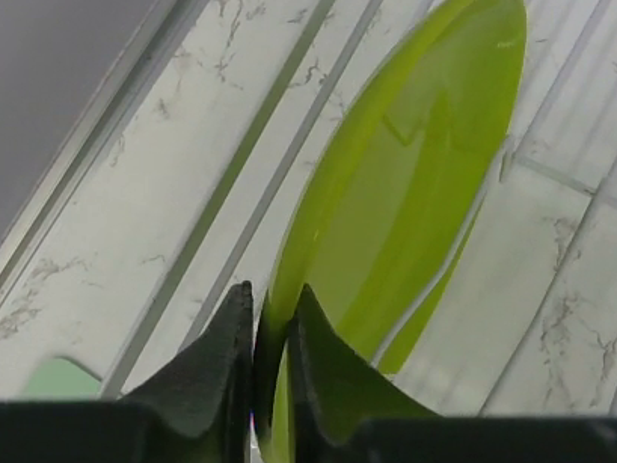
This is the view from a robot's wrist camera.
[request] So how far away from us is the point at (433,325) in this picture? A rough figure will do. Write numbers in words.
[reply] twenty-five centimetres
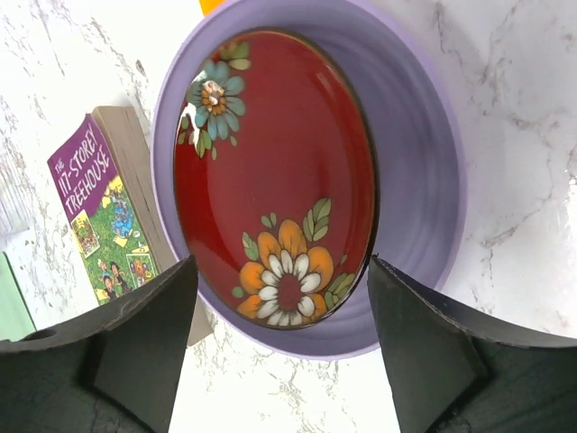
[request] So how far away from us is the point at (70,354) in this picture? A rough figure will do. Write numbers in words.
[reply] six centimetres
